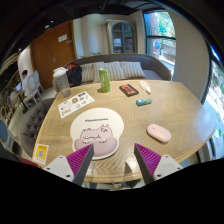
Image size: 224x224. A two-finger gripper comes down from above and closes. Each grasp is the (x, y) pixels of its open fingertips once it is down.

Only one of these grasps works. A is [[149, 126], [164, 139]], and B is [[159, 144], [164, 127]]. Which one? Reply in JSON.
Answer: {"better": "B", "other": "finger_hits_object"}

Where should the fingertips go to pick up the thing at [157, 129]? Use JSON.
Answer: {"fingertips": [[151, 139], [162, 126]]}

